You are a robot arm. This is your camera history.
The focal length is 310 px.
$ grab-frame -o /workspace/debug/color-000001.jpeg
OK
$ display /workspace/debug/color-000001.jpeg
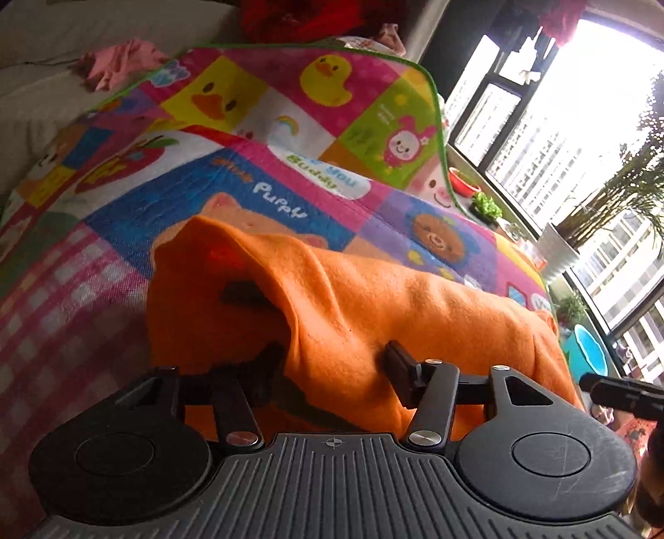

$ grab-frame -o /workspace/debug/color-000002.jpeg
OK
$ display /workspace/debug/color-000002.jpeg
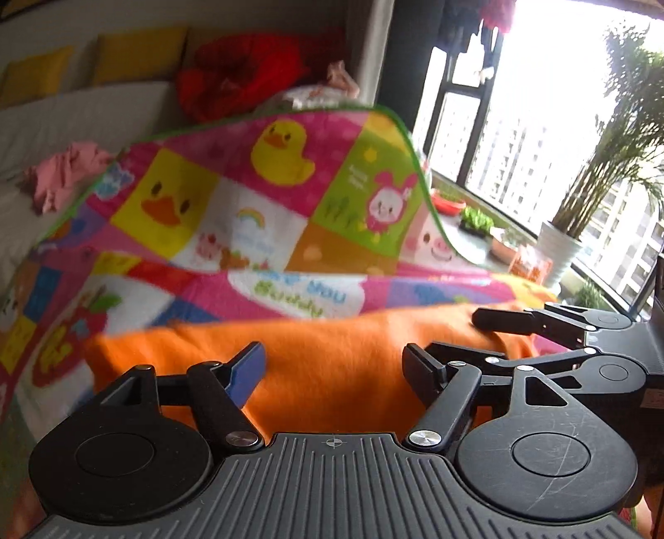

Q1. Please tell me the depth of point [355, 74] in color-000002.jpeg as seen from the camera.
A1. 80.0 cm

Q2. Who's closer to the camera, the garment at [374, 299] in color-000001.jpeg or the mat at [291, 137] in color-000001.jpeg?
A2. the garment

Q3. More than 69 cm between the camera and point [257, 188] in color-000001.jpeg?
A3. no

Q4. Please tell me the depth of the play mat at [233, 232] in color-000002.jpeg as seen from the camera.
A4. 52.6 cm

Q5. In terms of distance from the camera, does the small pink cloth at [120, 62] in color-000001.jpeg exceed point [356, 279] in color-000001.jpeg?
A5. yes

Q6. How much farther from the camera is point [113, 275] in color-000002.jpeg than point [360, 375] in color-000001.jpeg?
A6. 17.8 cm

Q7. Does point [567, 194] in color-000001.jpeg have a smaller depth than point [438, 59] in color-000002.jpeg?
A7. yes

